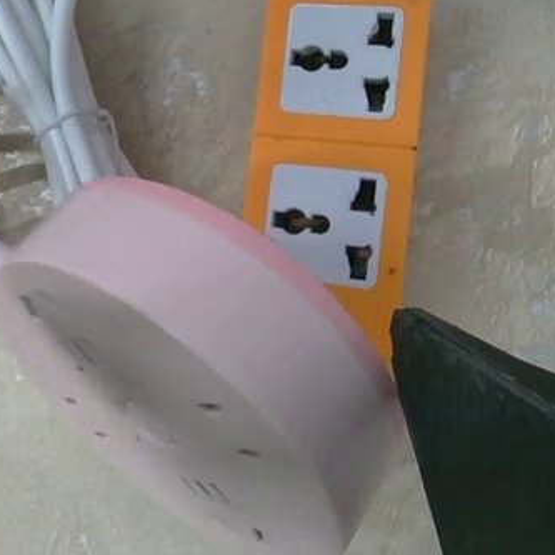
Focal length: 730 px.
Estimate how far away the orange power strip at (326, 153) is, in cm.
21.6
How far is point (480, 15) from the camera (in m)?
0.236
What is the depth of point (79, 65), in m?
0.246
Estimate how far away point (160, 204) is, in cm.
14.3
